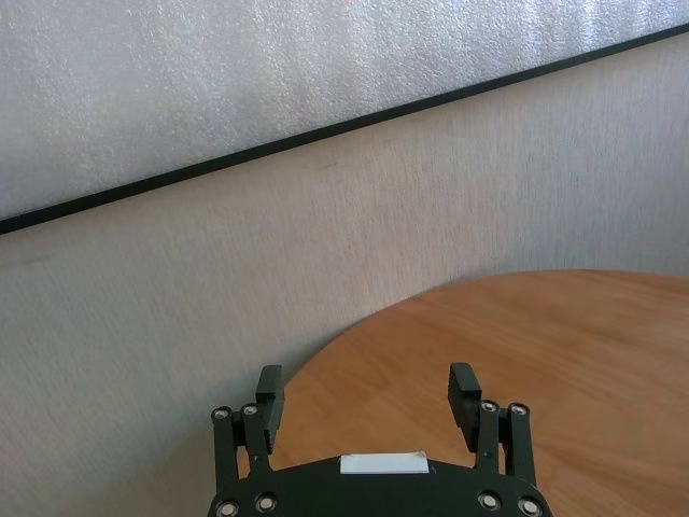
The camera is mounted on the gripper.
Depth to point 404,173, please. A rough figure will do. Spell it out.
Answer: Fifty-one centimetres.
Depth to point 164,481, please. A rough figure will do. Spell it out.
Answer: Fifty-three centimetres.
Depth to point 405,312, please. A rough figure will do. Spell it out.
Answer: Fifty-five centimetres.
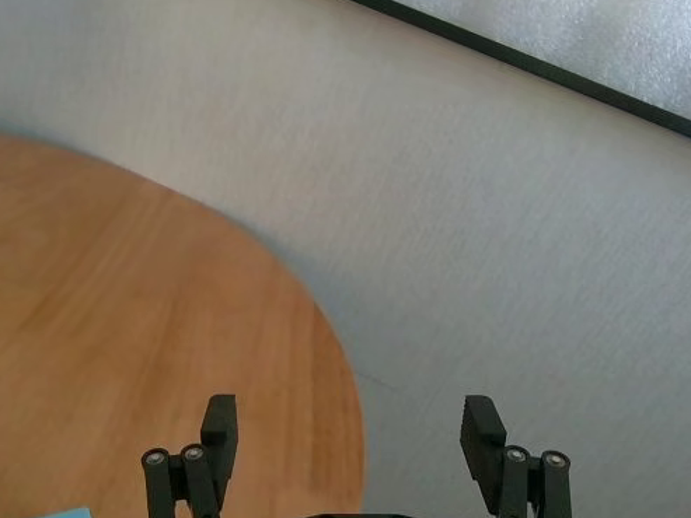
Depth to point 365,56, please. A rough figure will do. Spell it out.
Answer: Fifty centimetres.
Depth to point 276,367, please. A rough figure will do. Spell it out.
Answer: Forty centimetres.
Depth to point 398,487, please. A rough figure will do. Spell it out.
Answer: Sixty-eight centimetres.
